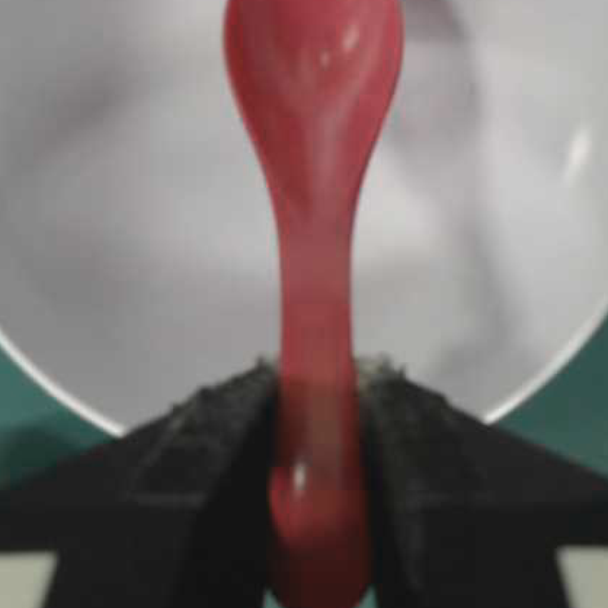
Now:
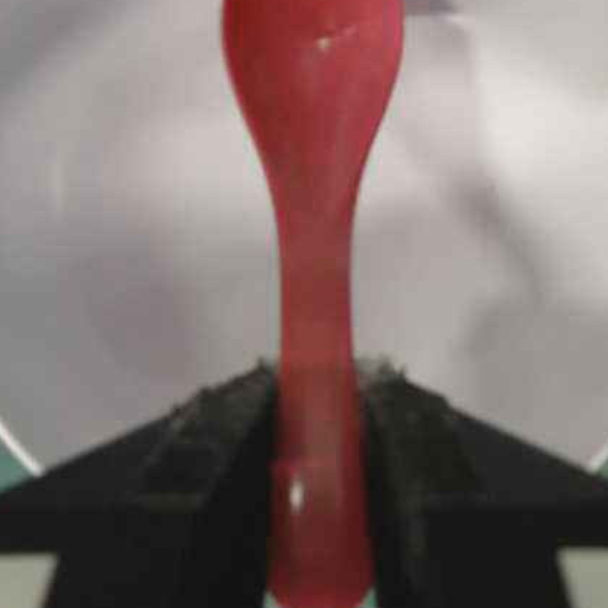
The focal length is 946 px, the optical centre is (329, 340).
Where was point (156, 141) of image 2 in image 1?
[150, 8]
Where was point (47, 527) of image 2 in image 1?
on the gripper
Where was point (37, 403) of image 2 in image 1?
[7, 243]
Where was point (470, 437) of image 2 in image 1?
on the gripper
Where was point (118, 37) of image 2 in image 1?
out of view
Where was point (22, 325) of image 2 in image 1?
out of view
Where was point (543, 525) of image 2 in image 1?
on the gripper
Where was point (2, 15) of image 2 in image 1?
out of view
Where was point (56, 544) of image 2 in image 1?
on the gripper
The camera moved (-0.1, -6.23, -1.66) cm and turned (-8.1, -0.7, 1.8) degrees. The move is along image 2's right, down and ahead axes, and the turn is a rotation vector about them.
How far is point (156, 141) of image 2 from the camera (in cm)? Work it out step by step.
Match in image 1: (150, 8)
Lens distortion: small
Corrected for the turn = (150, 8) rotated by (8.1, 0.7, -1.8) degrees = (138, -144)
Disparity in y = -144 - 141 = -285 px
Pixels from centre = -144 - 340 = -484 px
Depth = (focal length × move down - pixels from centre × move ahead) / disparity = (946 × (-6.23) - (-484) × (-1.66)) / (-285) = (-5893.58 - 803.44) / (-285) = -6697.02 / (-285) = 23.5 cm
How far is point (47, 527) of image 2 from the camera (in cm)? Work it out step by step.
Match in image 1: it moves with the camera, so can't triangulate
Depth ≈ 7.9 cm
